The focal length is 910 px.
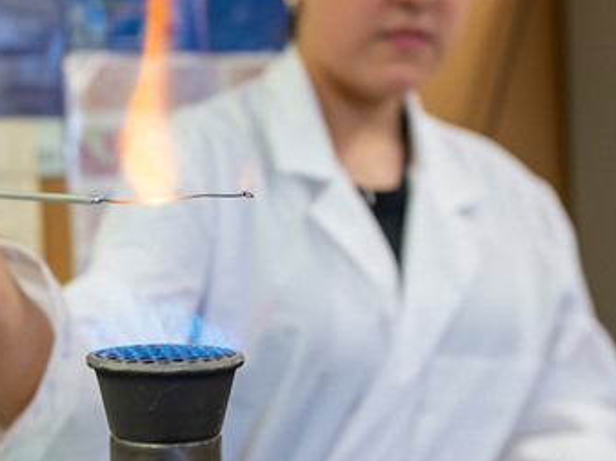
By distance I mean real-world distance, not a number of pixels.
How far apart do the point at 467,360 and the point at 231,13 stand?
3.22 ft

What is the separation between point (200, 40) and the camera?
1.92 metres

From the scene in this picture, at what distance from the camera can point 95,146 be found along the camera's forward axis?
1792 mm

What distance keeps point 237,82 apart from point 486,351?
886 millimetres

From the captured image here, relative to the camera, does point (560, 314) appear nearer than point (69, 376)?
No

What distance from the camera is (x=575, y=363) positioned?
1348mm

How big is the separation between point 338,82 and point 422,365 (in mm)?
428

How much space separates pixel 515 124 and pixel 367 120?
3.03ft

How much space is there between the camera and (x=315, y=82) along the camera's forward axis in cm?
139

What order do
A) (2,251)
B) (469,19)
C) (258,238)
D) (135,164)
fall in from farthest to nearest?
(469,19) > (135,164) > (258,238) > (2,251)

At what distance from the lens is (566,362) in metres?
1.35

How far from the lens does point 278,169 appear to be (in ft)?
4.18

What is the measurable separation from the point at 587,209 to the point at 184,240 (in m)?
1.41

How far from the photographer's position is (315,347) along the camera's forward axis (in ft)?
3.93

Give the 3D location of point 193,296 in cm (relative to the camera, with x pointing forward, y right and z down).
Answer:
(116, -15, 8)

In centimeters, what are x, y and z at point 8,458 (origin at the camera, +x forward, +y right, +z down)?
(72, -25, 19)

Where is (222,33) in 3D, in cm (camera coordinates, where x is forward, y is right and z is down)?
(194, -18, -42)

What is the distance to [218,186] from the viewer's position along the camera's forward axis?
4.08ft

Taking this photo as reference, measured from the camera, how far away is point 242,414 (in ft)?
3.95

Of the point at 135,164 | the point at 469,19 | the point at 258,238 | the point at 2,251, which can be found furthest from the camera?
the point at 469,19

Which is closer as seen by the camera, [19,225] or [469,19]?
[19,225]

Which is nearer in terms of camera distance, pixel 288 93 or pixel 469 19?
pixel 288 93

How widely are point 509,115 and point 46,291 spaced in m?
1.72
